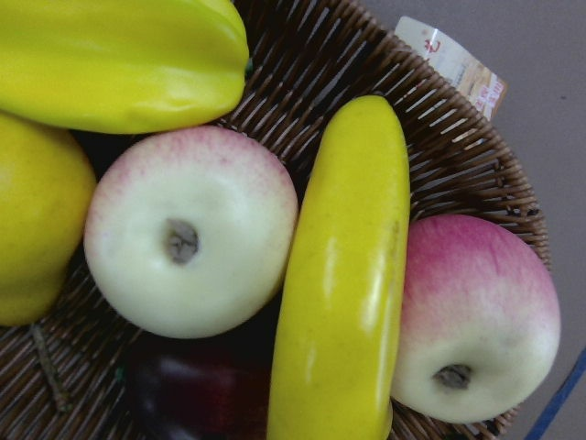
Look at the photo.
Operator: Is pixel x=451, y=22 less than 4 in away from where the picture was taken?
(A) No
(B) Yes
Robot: A
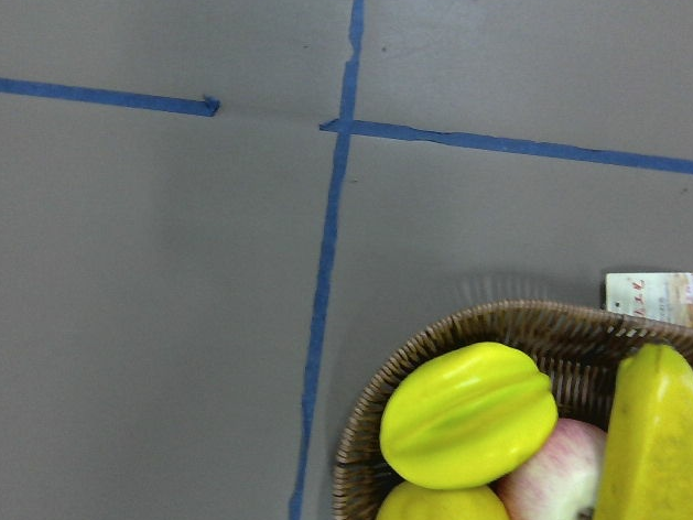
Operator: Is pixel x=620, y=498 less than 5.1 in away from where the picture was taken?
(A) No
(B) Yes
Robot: A
